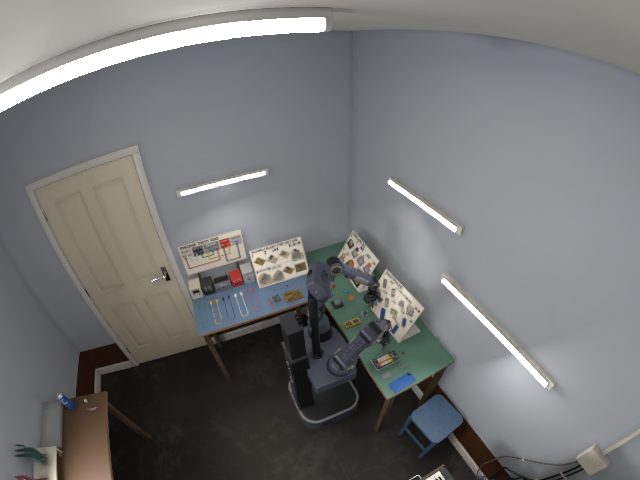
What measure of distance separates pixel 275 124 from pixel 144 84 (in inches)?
35.90

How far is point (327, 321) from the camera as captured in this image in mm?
1919

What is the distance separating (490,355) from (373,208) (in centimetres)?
133.6

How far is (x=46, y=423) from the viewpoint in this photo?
1218 mm

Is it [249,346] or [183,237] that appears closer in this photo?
[183,237]

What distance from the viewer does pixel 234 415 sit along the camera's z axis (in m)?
2.231

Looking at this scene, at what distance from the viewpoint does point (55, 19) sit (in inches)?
7.61

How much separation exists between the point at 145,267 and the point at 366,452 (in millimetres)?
2236

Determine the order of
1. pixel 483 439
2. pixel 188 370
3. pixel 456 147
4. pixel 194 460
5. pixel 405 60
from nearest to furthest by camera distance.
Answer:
1. pixel 456 147
2. pixel 405 60
3. pixel 483 439
4. pixel 194 460
5. pixel 188 370

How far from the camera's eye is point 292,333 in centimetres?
150.6

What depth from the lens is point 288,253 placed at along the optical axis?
2.392 m

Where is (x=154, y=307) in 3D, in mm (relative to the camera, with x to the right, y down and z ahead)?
(-1423, 580, 2328)

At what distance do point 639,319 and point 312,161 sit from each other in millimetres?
2180

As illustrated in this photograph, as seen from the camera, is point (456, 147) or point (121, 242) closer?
point (456, 147)

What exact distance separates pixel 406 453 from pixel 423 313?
1.156 metres

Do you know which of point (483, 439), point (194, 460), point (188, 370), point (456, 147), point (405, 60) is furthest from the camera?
point (188, 370)

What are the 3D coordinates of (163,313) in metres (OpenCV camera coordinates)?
(-1.376, 0.646, 2.402)

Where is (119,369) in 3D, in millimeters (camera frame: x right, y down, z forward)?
(-2062, 1332, 2486)

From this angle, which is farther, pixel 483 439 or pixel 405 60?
pixel 483 439

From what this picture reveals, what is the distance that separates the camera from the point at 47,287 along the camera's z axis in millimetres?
1751

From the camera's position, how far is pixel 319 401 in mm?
2114

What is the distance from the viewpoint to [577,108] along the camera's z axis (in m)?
0.718

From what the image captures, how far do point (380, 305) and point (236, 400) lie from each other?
4.959 feet
